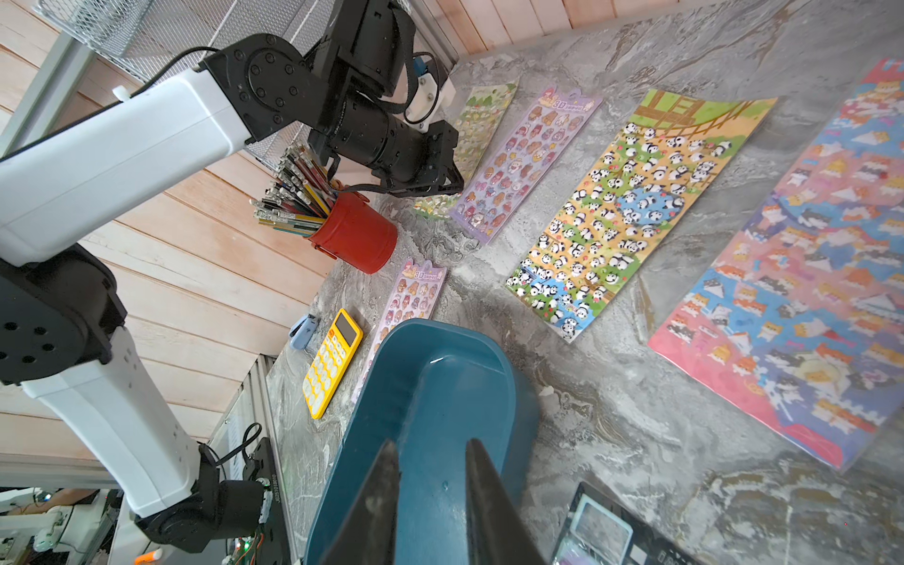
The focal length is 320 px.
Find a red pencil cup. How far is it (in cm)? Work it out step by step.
Position in the image: (356, 236)
Endpoints: (329, 215), (390, 256)
Size in the image = √((390 - 329)² + (256 - 215)²) = 73 px
Actual size ≈ 11.1 cm
Distance from the camera = focal length · actual size / size in the image = 320 · 11.1 / 73 = 48.7 cm
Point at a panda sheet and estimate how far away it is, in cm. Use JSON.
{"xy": [682, 136], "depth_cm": 27.1}
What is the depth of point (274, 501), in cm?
44.7
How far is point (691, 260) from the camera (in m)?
0.23
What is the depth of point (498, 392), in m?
0.29
